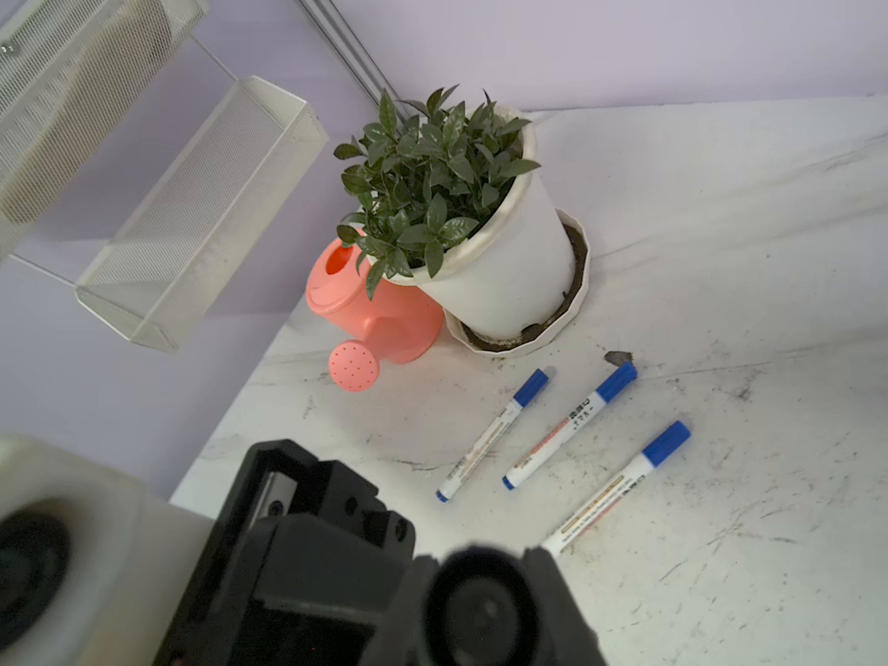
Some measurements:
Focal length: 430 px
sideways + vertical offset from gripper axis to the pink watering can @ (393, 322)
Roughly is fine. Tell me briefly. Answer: Go 9 cm left and 9 cm down.
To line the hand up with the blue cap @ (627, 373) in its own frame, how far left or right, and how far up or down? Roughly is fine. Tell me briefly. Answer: You'd move 12 cm right and 9 cm down.
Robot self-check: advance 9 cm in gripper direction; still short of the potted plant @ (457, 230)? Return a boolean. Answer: True
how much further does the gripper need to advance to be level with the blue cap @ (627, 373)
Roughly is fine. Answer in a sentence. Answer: Along the gripper's pointing direction, the blue cap @ (627, 373) lies ahead of the fingertips by 23 cm.
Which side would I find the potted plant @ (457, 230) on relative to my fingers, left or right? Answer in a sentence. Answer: With respect to the fingers, the potted plant @ (457, 230) is located on the left.
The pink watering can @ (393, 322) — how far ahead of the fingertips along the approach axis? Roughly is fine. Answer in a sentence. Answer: The along-axis distance from the fingertips to the pink watering can @ (393, 322) works out to 32 cm.
